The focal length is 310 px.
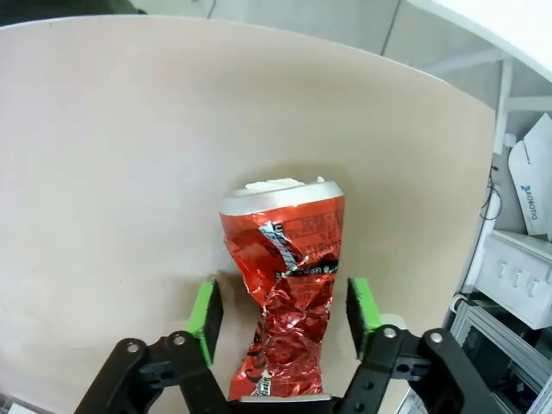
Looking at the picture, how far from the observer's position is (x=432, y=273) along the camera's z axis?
6.88 inches

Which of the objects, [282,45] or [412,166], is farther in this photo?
[412,166]

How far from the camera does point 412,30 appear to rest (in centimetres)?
95.3

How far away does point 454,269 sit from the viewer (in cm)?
17.6

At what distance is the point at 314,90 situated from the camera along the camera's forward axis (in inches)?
5.66

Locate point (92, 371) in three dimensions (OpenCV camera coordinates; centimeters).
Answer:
(-12.5, 10.7, 16.7)

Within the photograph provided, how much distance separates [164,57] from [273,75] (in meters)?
0.06

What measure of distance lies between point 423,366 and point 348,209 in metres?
0.09

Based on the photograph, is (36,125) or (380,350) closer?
(380,350)

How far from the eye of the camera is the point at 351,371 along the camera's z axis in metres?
0.18

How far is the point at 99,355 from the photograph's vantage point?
165 mm

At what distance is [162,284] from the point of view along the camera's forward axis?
15.8 centimetres

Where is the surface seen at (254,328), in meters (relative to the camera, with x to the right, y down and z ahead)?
(-0.012, 0.065, 0.170)

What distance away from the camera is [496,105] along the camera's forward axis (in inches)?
41.50

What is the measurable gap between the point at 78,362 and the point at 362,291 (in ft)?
0.62

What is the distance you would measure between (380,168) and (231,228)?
0.09m

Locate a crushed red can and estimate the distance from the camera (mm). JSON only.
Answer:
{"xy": [285, 250], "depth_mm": 113}

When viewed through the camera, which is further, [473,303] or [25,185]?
[473,303]
